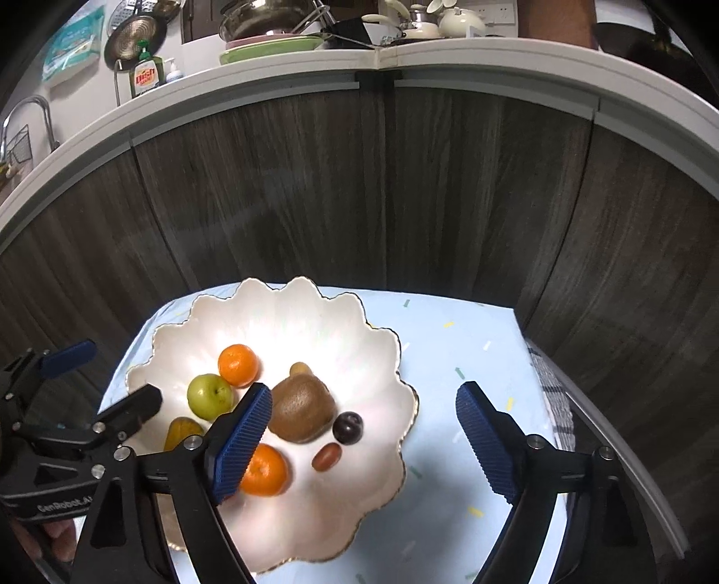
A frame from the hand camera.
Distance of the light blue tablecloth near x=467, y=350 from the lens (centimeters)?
about 29.4 centimeters
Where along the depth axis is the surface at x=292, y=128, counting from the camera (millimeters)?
about 380 millimeters
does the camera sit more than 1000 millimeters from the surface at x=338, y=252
no
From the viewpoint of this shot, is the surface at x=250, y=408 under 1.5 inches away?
no
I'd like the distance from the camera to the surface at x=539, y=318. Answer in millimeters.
about 323 millimeters
